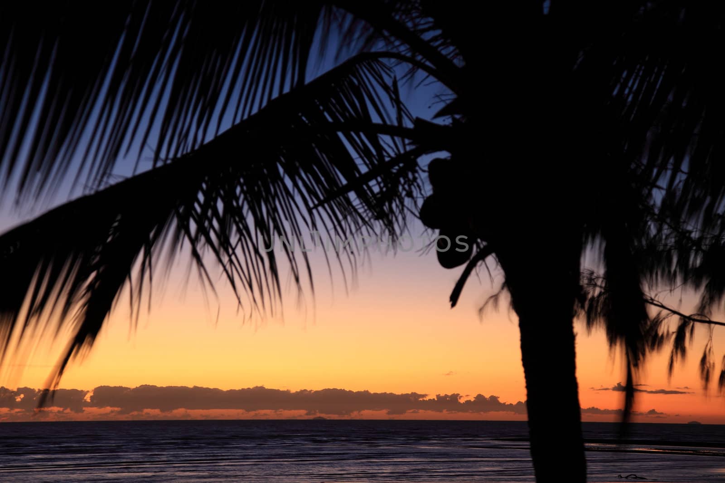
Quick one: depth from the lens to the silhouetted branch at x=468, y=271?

About 4.94 metres from the camera.

